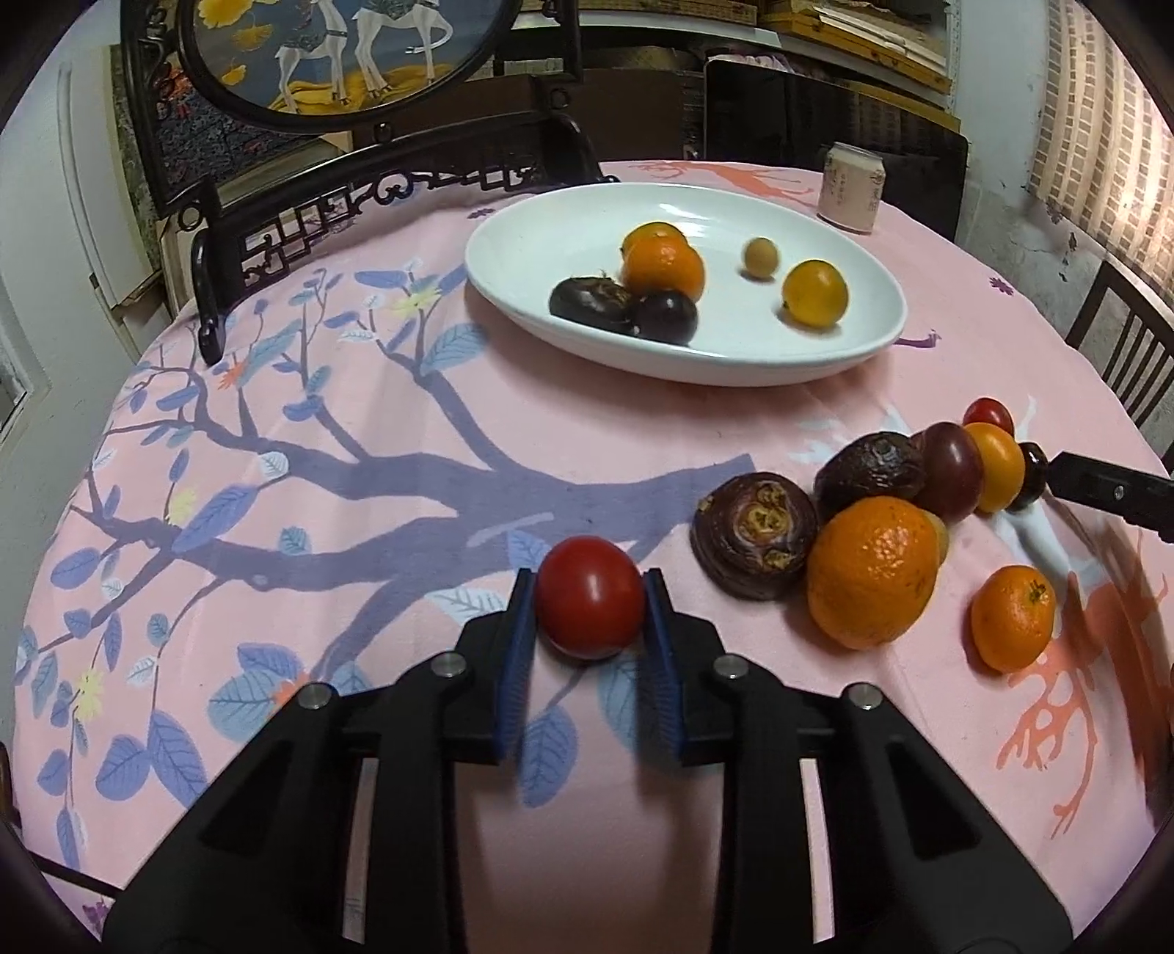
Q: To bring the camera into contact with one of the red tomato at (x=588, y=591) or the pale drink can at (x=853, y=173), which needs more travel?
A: the pale drink can
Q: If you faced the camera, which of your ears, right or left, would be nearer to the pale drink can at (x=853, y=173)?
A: left
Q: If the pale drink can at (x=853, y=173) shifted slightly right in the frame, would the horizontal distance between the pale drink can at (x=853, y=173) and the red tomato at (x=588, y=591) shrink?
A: no
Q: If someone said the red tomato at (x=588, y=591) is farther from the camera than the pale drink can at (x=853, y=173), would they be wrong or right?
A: wrong
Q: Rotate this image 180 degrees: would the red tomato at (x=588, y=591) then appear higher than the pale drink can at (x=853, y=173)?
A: yes
